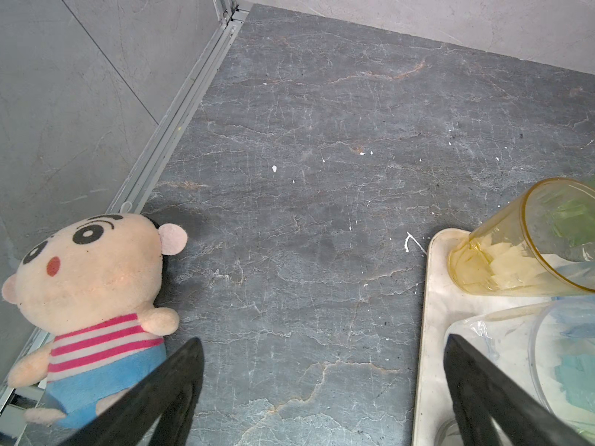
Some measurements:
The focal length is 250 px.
Looking at this frame, how far are the fingertips from the plush toy seen at (x=84, y=284)? Tell me briefly.
=> Around 0.230 m to the plush toy seen at (x=84, y=284).
